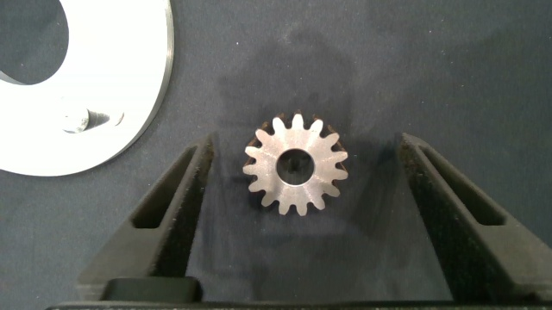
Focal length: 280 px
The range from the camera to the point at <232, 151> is 139mm.
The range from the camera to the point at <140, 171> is 144mm.
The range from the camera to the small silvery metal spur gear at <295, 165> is 138mm.
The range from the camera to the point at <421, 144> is 116mm.
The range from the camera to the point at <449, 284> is 89mm.
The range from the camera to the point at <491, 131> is 130mm.
